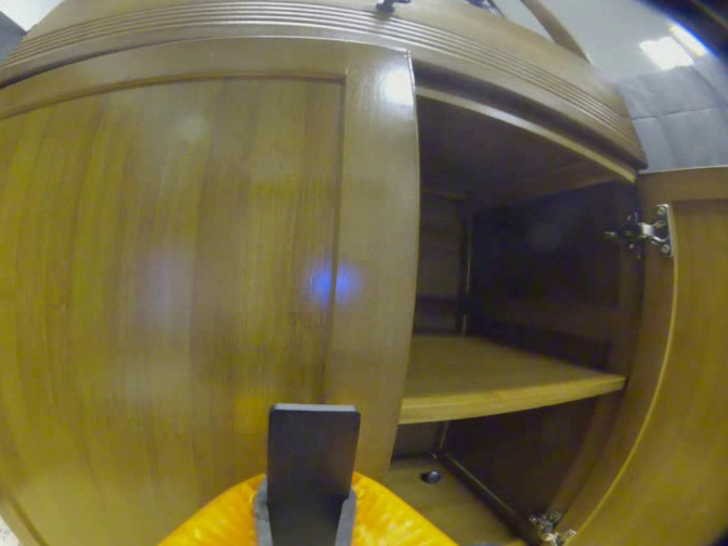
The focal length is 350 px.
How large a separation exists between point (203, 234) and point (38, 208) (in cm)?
6.5

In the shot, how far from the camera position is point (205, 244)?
9.6 cm

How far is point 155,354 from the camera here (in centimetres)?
8.9

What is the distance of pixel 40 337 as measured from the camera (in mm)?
75

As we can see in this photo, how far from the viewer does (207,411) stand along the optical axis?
9.1 cm

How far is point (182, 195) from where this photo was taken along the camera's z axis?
0.095 m

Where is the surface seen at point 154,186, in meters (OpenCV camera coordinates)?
(-0.064, -0.033, 0.093)

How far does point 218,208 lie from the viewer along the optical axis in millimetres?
97

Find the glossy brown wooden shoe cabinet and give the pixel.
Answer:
(170, 271)

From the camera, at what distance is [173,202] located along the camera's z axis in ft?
0.309

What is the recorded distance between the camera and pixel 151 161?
0.093 meters

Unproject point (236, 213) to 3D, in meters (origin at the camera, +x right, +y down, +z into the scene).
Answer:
(-0.037, -0.021, 0.098)
